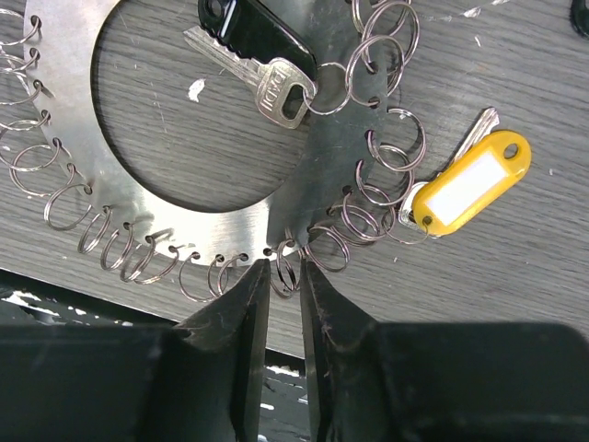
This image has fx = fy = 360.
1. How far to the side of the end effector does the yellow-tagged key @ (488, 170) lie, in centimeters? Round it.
Maybe 8 centimeters right.
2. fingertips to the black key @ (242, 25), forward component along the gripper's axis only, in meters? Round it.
I'd say 0.05 meters.
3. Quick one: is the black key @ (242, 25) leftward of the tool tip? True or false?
true
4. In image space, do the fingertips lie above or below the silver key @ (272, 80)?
In the picture, the fingertips are below the silver key @ (272, 80).
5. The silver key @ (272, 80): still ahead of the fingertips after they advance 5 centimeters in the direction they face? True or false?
false
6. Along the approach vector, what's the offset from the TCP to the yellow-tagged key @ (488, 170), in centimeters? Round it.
2 centimeters from the fingertips.
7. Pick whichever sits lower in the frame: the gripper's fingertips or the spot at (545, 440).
The spot at (545, 440) is lower in the frame.
